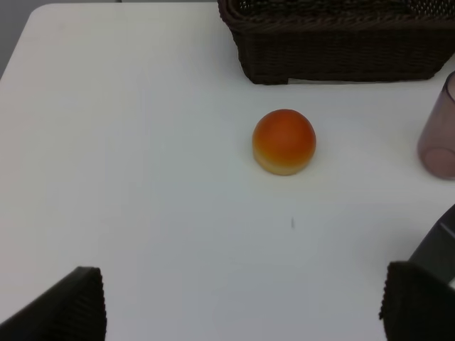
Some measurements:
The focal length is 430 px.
In this gripper-camera view, which is farther from the fingertips: the dark basket seen at <341, 42> or the peach-like fruit seen at <284, 141>?
the dark basket
If the robot picked up the cup seen at <439, 135>, which horizontal direction would it need to carry it to reach the peach-like fruit seen at <284, 141>?
left
From the cup seen at <439, 135>, is the dark basket seen at <341, 42> down or up in the frame?
up
